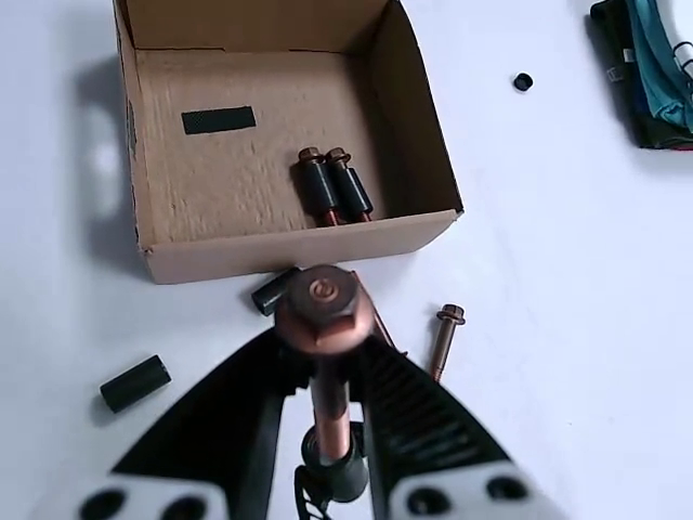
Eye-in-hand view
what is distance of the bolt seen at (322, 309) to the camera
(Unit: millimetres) around 112 millimetres
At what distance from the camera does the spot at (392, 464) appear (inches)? around 3.4 inches
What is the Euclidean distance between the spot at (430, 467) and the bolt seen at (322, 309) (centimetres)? around 4.2 centimetres
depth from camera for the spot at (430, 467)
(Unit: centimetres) around 8.5 centimetres
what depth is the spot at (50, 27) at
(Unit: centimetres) around 34.4 centimetres
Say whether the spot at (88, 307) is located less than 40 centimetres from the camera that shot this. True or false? true
